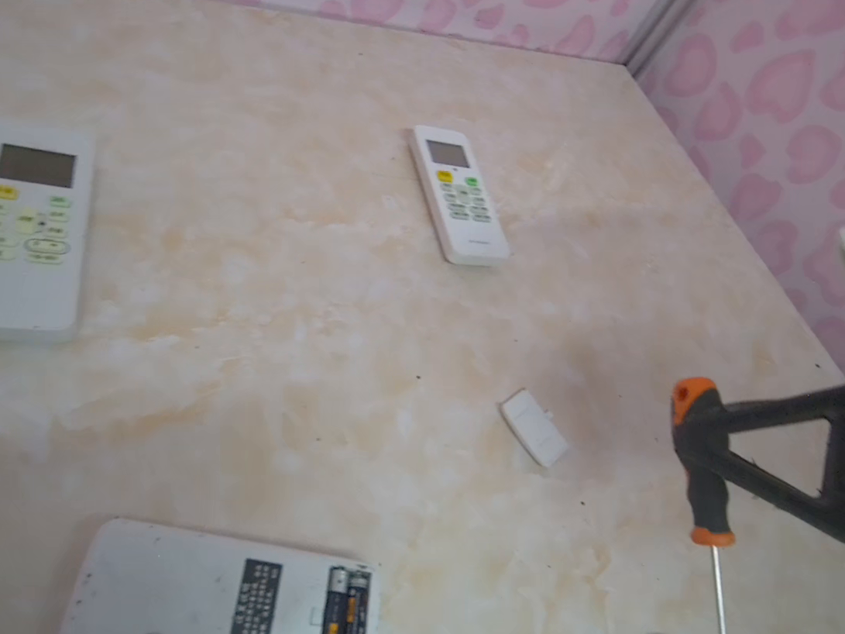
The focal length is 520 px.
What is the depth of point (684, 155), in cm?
65.3
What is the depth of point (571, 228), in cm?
48.8
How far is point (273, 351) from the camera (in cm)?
31.4
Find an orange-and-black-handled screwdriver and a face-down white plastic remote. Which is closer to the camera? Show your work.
Orange-and-black-handled screwdriver: at (707, 496), depth ~ 26.4 cm
Face-down white plastic remote: at (173, 597), depth ~ 22.3 cm
Compare the depths: 22.3 < 26.4
Answer: face-down white plastic remote
